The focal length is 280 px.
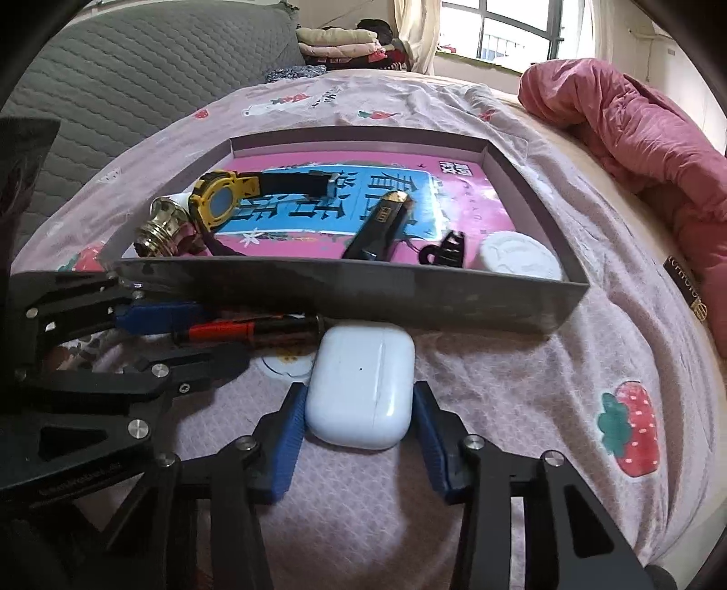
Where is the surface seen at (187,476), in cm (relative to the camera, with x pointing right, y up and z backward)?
(-5.1, -4.7, -6.1)

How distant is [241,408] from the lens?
0.115m

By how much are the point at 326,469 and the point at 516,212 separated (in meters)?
0.210

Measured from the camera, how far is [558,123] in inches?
21.73

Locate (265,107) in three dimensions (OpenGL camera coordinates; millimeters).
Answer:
(-213, 467, -462)

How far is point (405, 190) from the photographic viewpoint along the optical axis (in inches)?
8.10

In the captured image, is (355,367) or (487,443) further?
(355,367)

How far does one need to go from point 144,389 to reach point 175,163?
0.393 metres

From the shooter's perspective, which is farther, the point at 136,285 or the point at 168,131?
the point at 168,131

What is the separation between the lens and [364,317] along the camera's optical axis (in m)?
0.135

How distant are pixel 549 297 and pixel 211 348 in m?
0.153

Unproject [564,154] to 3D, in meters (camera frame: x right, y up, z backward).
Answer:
(0.423, 0.339, -0.389)

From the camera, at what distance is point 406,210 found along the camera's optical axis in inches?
6.08

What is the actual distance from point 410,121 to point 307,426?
452 millimetres

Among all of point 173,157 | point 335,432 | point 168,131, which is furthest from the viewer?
point 168,131

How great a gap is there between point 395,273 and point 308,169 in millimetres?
192

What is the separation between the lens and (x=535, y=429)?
10.5 cm

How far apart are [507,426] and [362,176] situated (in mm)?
220

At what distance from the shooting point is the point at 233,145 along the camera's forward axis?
267 mm

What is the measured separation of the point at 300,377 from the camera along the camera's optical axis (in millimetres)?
126

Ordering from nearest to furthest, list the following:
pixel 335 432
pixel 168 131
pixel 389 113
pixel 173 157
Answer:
pixel 335 432
pixel 173 157
pixel 389 113
pixel 168 131

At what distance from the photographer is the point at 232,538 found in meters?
0.042

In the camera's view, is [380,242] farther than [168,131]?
No
